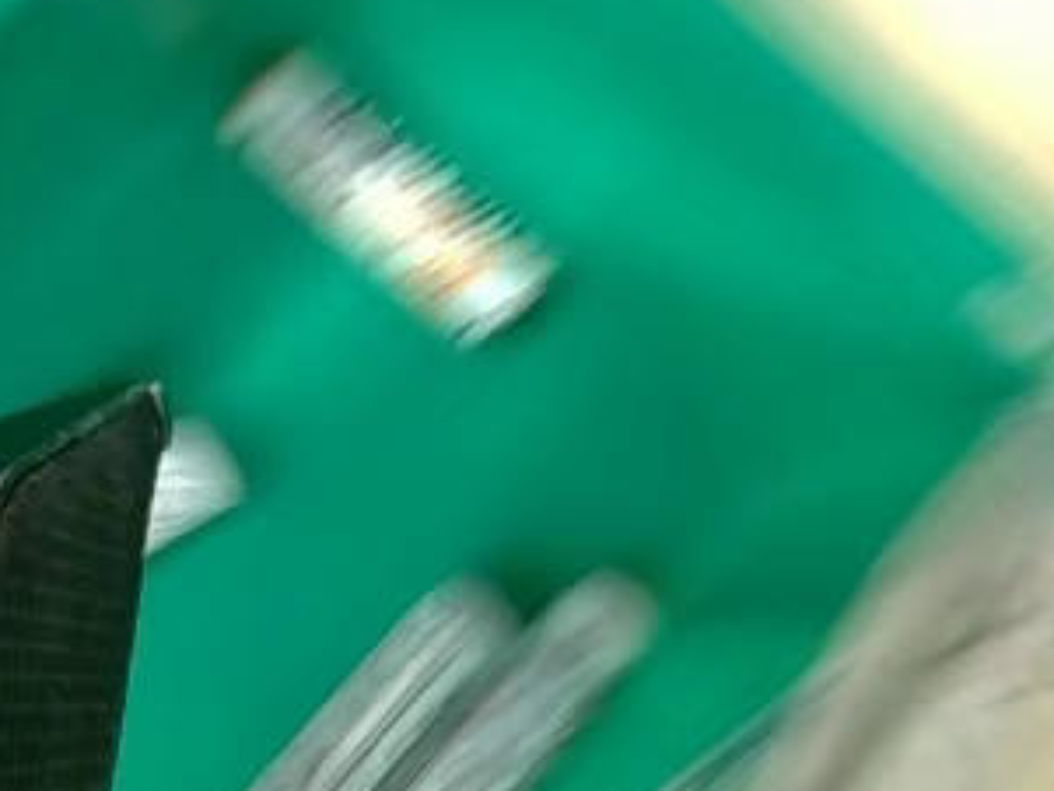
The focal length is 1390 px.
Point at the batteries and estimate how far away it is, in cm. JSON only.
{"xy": [383, 204], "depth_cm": 20.6}
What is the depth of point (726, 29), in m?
0.149
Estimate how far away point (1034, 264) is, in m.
0.152
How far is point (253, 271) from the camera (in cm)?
20.6
